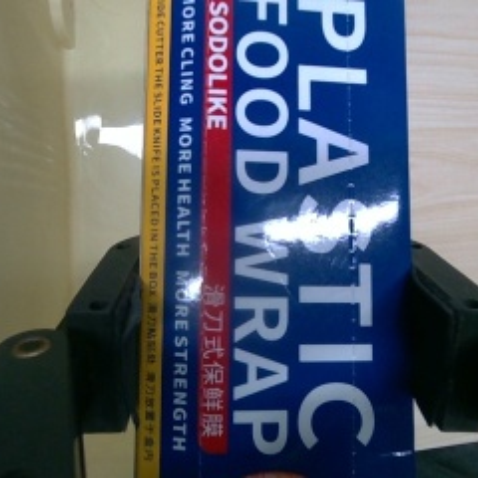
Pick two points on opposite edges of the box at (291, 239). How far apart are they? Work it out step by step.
True size ≈ 5.4 cm
Edge pixels: (142, 239), (409, 239)
Apparent size = 409 − 142 = 267 px
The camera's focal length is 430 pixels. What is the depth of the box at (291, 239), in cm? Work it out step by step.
Depth = focal length × true size / apparent size = 430 × 5.4 / 267 = 8.7 cm
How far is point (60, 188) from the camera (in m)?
0.317
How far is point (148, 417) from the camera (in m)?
0.081
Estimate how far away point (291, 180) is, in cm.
8.7
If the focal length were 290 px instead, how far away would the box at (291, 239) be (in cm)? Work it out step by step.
Depth = focal length × true size / apparent size = 290 × 5.4 / 267 = 5.9 cm
